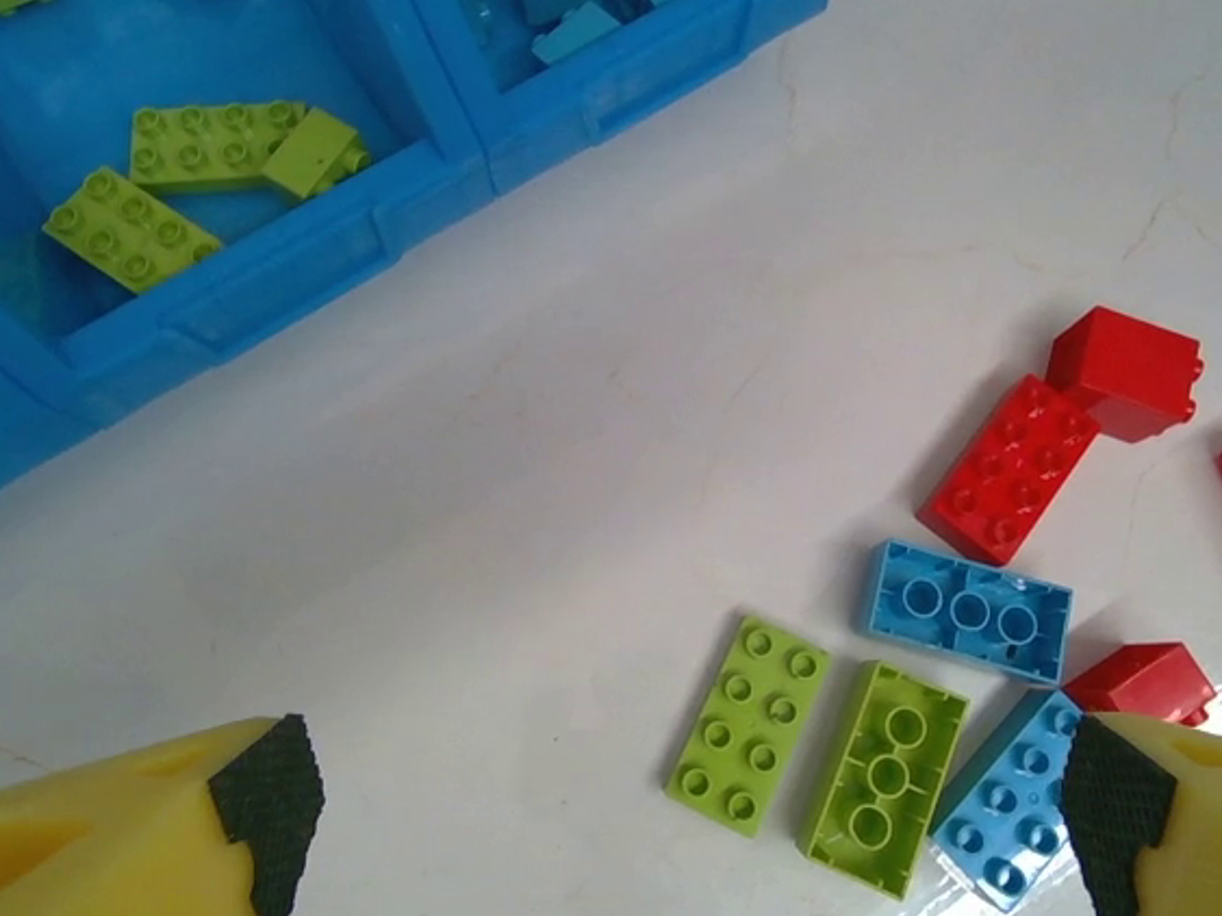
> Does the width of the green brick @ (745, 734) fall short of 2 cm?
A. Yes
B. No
B
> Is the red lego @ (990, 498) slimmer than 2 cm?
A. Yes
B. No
B
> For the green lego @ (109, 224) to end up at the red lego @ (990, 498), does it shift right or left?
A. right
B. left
A
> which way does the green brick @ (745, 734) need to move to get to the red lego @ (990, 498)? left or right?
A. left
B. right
B
